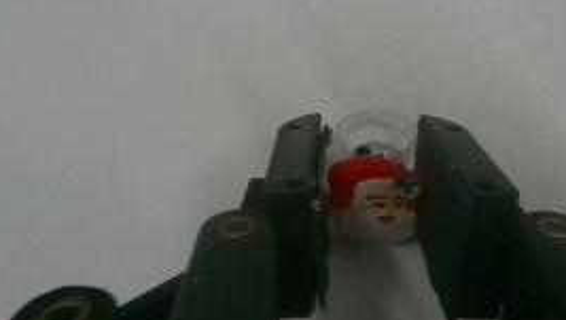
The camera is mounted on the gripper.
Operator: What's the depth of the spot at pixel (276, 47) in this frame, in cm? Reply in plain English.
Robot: From the lens, the spot at pixel (276, 47) is about 13.2 centimeters away.
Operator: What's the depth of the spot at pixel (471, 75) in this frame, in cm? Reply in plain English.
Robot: From the lens, the spot at pixel (471, 75) is about 12.4 centimeters away.
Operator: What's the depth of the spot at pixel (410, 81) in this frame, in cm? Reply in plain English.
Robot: From the lens, the spot at pixel (410, 81) is about 12.4 centimeters away.
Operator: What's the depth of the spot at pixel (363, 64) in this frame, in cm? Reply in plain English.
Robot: From the lens, the spot at pixel (363, 64) is about 12.8 centimeters away.
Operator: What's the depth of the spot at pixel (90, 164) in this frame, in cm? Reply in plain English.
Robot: From the lens, the spot at pixel (90, 164) is about 12.1 centimeters away.
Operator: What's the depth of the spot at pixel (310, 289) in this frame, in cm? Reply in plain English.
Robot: From the lens, the spot at pixel (310, 289) is about 7.6 centimeters away.
